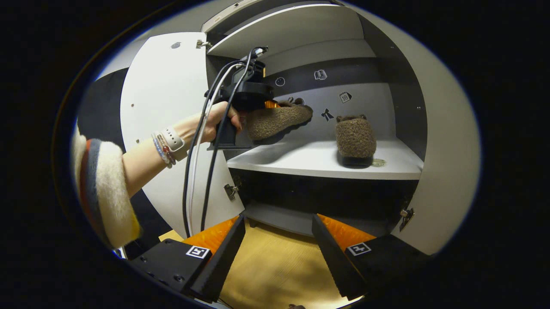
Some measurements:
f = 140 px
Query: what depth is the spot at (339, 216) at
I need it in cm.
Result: Somewhere near 32.5 centimeters.
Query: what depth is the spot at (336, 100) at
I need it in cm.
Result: Somewhere near 39.9 centimeters.
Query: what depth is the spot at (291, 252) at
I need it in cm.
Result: Somewhere near 35.0 centimeters.
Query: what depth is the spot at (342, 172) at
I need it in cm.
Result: Somewhere near 21.4 centimeters.
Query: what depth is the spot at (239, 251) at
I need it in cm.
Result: Somewhere near 37.5 centimeters.
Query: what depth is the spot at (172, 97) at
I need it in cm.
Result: Somewhere near 23.7 centimeters.
